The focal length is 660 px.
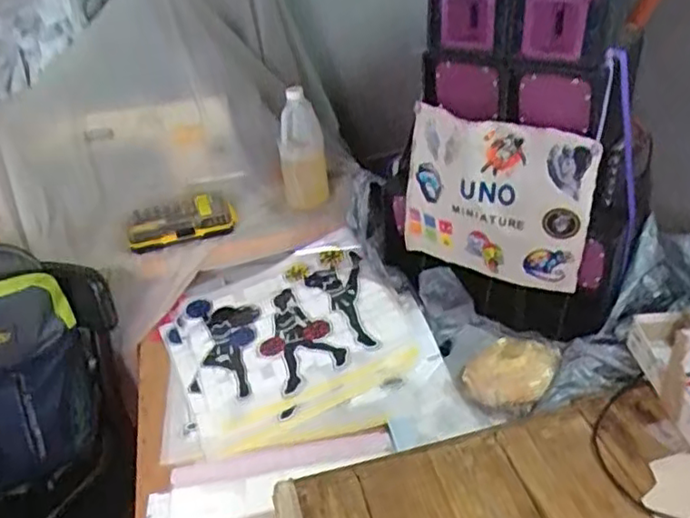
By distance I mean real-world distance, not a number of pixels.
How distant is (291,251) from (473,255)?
1.261ft

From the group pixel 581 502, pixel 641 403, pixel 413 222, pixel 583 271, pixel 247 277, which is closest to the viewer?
pixel 581 502

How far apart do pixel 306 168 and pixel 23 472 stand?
744 millimetres

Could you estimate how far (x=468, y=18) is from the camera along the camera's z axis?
88.5 cm

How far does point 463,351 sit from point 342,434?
0.286 meters

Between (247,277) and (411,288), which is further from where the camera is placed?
(247,277)

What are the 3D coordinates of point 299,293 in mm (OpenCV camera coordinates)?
(-85, 63, 1209)

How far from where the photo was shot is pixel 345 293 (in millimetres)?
1177

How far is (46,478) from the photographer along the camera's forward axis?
1154 millimetres

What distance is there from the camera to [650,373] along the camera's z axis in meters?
0.897

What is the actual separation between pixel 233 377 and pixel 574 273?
563mm

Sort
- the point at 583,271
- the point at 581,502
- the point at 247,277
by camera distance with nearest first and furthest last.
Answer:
1. the point at 581,502
2. the point at 583,271
3. the point at 247,277

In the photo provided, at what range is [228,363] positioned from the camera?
1.104 m

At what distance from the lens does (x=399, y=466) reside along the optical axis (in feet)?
2.692

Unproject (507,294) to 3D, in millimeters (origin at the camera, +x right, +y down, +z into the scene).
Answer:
(267, 59, 1075)

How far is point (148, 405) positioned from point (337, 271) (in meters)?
0.407

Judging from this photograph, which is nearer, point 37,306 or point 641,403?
point 641,403

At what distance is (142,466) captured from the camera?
95.1 centimetres

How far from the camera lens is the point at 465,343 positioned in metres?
1.132

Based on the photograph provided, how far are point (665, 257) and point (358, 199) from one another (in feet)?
1.766

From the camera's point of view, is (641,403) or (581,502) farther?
(641,403)

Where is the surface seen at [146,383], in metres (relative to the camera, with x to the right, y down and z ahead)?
(-0.351, 0.221, 1.160)

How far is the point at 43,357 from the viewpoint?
1.114 m
